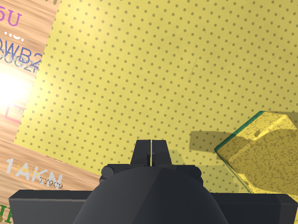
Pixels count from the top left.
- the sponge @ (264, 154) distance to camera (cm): 13.7
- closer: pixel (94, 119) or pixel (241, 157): pixel (241, 157)
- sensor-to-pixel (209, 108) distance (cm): 16.2
